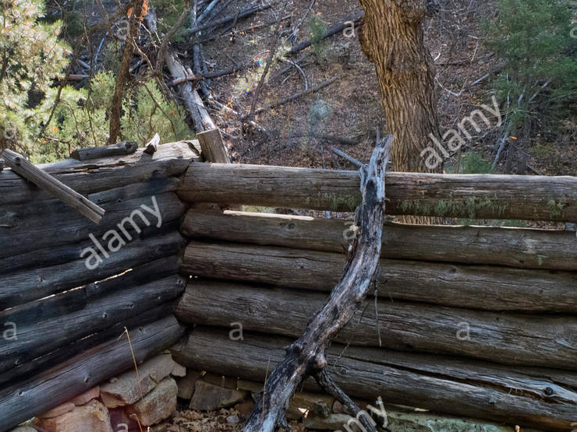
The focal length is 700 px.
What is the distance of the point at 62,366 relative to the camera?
459 cm

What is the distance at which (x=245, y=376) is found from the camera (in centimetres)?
548

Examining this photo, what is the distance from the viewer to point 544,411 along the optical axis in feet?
15.5

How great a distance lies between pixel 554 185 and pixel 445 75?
11.7m

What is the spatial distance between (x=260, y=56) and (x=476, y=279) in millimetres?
12575

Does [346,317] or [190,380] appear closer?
[346,317]

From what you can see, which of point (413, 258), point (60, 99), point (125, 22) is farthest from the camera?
point (125, 22)

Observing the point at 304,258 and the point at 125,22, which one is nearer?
the point at 304,258

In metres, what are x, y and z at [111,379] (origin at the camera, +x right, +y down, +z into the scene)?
(-1.32, 1.22, 5.03)

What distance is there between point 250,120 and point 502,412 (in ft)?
33.5

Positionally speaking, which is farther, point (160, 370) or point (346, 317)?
point (160, 370)

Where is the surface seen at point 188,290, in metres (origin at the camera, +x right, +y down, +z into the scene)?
(-0.84, 0.63, 5.77)

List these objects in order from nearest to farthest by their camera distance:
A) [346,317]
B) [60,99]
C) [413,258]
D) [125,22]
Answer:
[346,317]
[413,258]
[60,99]
[125,22]

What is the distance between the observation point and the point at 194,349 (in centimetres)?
562

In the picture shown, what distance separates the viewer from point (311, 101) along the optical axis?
16.0 metres

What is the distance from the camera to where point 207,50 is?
17.5 metres

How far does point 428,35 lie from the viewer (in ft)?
57.7

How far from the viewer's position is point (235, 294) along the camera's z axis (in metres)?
5.57

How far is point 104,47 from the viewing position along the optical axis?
47.8 ft

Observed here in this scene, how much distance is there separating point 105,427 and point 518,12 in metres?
10.9

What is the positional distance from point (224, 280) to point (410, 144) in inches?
92.6

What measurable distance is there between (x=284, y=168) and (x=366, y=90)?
11042 mm

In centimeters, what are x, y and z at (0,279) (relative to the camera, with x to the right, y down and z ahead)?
(-179, 39, 417)
